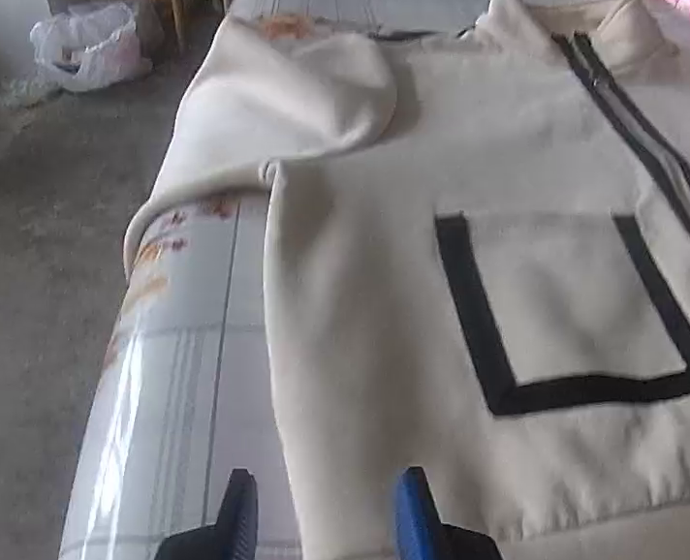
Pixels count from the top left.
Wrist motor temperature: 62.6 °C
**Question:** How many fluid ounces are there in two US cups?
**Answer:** There are 16 US fluid ounces in two US cups.

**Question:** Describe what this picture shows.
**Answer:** A gripper is held over a cream jacket with dark trim, laid on a shiny, pale checked covering, with a plastic bag on the grey floor behind.

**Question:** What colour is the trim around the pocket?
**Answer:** Black

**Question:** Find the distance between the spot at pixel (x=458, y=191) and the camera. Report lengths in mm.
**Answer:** 322 mm

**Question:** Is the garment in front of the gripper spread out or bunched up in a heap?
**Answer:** It is spread out mostly flat, with a sleeve folded over.

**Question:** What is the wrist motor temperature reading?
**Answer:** The wrist motor temperature reads 62.6 °C.

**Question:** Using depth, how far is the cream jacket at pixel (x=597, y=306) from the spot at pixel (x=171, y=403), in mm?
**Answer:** 195 mm

